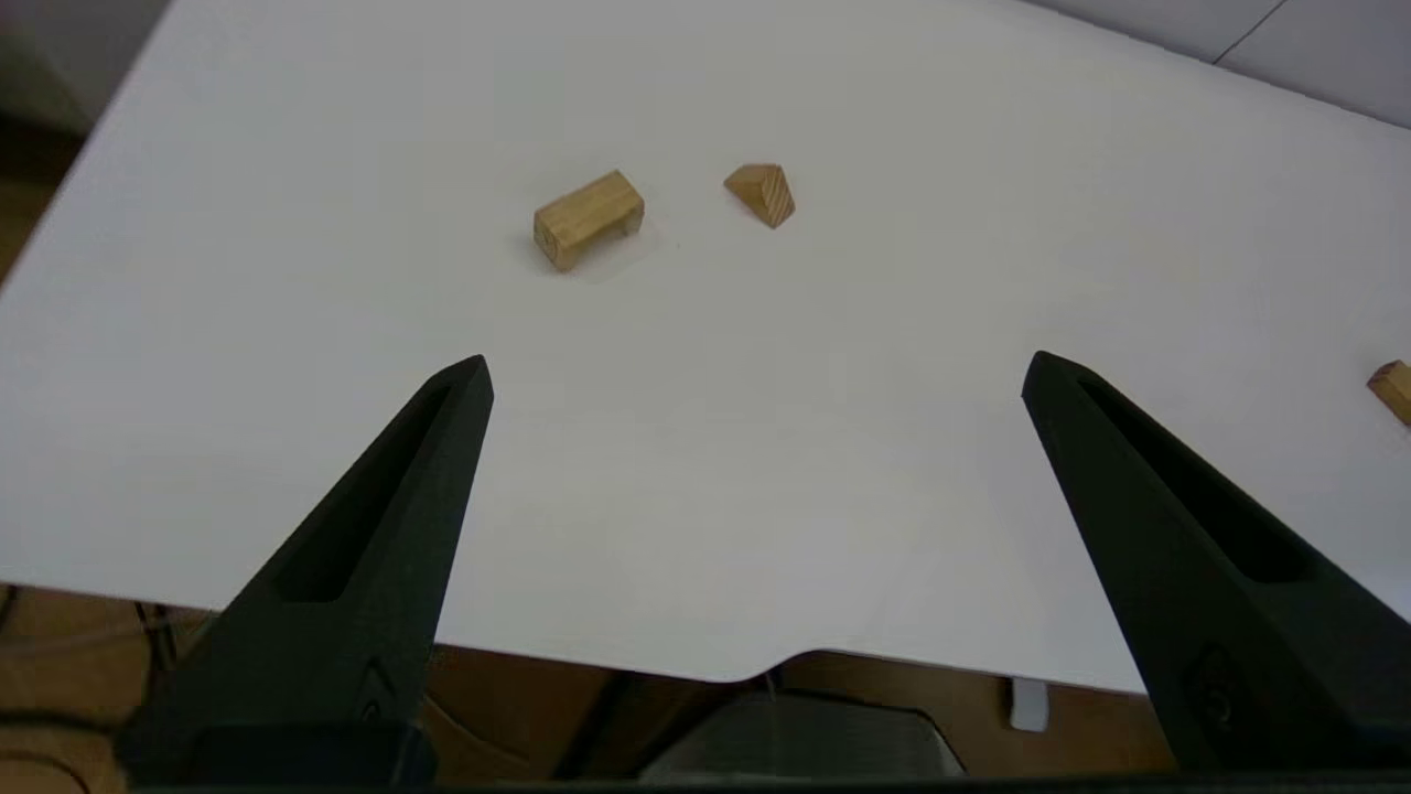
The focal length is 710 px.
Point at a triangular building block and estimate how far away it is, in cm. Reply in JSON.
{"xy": [762, 192], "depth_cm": 46.4}
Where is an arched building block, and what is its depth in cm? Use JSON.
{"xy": [588, 217], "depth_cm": 40.8}
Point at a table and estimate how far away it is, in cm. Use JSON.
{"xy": [707, 462], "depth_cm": 40.8}
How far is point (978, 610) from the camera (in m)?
0.417
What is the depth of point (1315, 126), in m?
0.657
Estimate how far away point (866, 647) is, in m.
0.394
